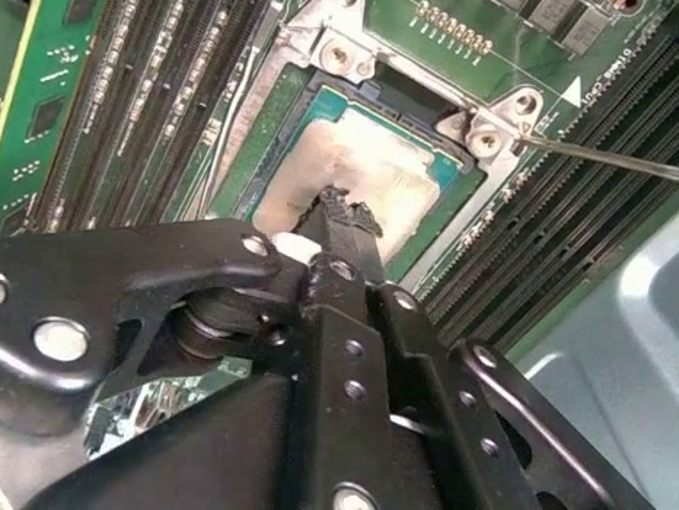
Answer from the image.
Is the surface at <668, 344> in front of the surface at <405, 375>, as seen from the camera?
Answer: No
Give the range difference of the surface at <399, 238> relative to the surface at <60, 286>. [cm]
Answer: About 9.5 centimeters
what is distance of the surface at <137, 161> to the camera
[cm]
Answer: About 15.9 centimeters
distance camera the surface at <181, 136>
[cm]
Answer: About 15.6 centimeters
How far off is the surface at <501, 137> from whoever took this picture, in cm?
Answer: About 15.8 centimeters
